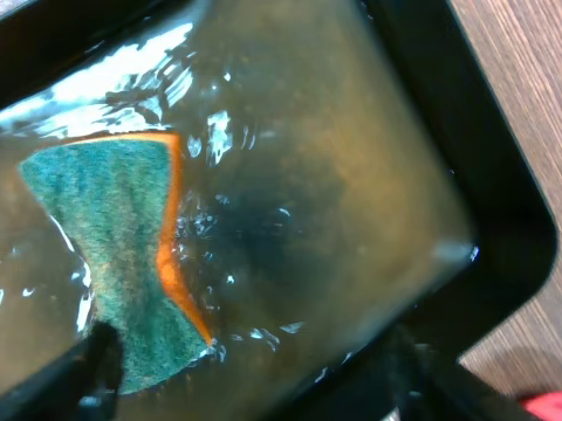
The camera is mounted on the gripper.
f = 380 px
(1) In end-effector terms, how much left/right and up/down until the tool tip points at the green sponge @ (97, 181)?
Solution: 5.0 centimetres left, 2.7 centimetres up
(2) would 2 centimetres of forward travel leave the gripper short of the green sponge
Yes or no?
Solution: yes
